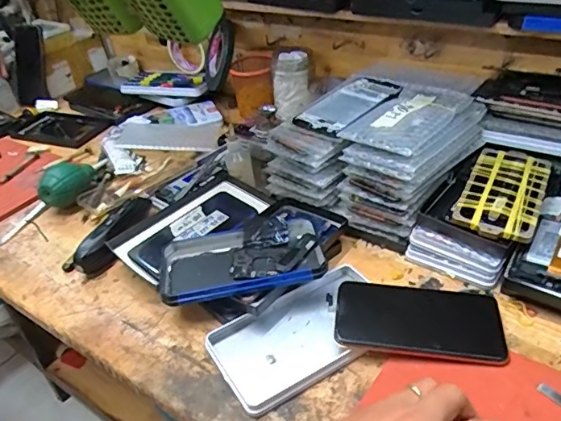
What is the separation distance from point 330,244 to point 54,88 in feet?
2.380

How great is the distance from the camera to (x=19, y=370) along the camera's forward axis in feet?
4.208

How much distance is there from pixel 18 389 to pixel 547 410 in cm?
121.4

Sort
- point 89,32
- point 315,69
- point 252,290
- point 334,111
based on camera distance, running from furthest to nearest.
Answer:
point 89,32 > point 315,69 > point 334,111 > point 252,290

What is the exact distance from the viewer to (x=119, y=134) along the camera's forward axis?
821mm

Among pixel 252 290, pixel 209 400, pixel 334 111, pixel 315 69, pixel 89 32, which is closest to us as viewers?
pixel 209 400

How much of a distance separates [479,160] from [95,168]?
21.47 inches

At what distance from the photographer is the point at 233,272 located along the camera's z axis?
520mm

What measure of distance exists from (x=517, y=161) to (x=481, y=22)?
16.9 centimetres

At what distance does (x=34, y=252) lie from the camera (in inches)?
24.92

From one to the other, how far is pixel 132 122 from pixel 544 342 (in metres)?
0.702

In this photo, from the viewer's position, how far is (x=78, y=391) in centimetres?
110.9

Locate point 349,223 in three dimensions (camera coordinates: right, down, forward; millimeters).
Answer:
(83, 16, 596)

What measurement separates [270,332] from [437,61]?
1.436 feet

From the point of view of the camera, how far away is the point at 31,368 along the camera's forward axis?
1.276 metres

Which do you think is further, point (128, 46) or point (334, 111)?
point (128, 46)

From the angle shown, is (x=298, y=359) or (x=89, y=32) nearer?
(x=298, y=359)

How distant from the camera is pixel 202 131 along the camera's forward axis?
835 mm

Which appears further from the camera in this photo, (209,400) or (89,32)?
(89,32)

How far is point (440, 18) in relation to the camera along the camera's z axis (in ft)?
2.006

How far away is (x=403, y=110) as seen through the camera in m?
0.574

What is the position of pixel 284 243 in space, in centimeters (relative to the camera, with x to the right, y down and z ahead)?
(0.5, 3.7, 54.9)

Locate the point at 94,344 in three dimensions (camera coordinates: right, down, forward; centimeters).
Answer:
(-18.8, 13.6, 50.1)
